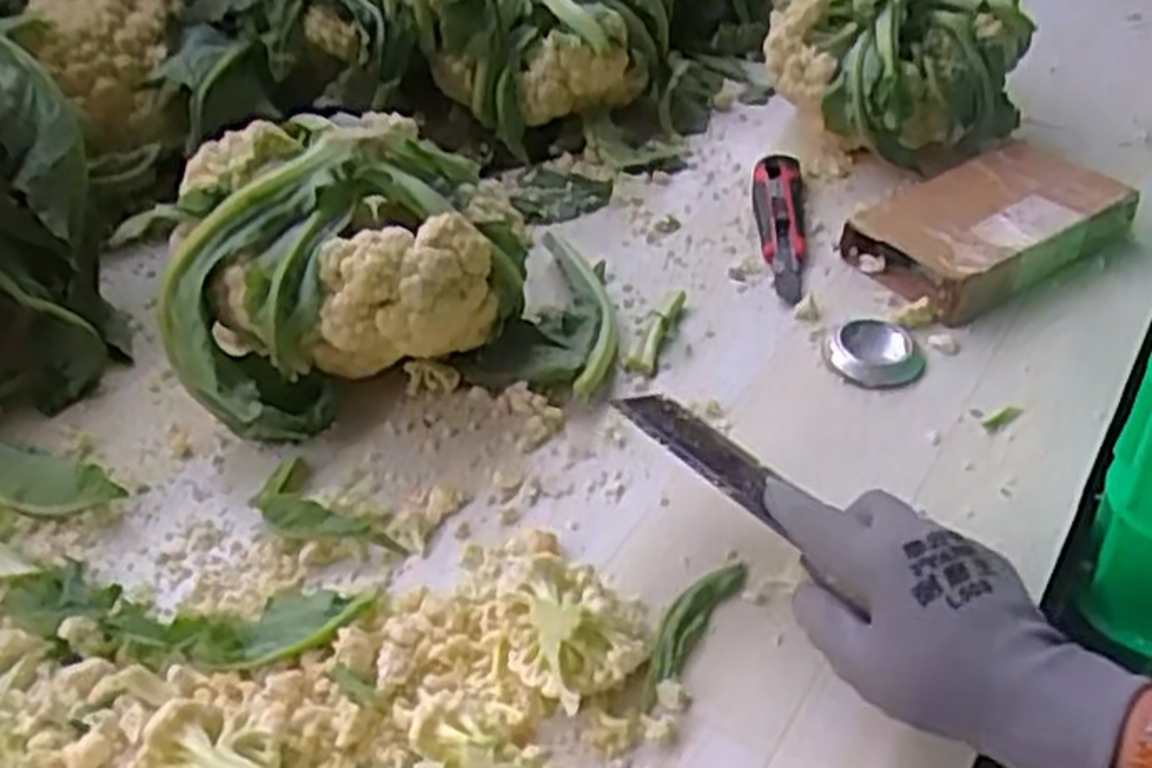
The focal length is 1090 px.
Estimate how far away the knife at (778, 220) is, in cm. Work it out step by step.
Edge pixels: (776, 153), (783, 302)
Real span across the line of sight ≈ 11.0 cm
Span in the image = √((783 - 776)² + (302 - 153)²) = 149 px
Depth = focal length · real span / span in the image = 1090 · 11.0 / 149 = 80.5 cm
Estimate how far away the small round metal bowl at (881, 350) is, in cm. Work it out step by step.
Edge pixels: (824, 356), (924, 356)
Real span across the line of sight ≈ 6.3 cm
Span in the image = 924 - 824 = 100 px
Depth = focal length · real span / span in the image = 1090 · 6.3 / 100 = 68.7 cm
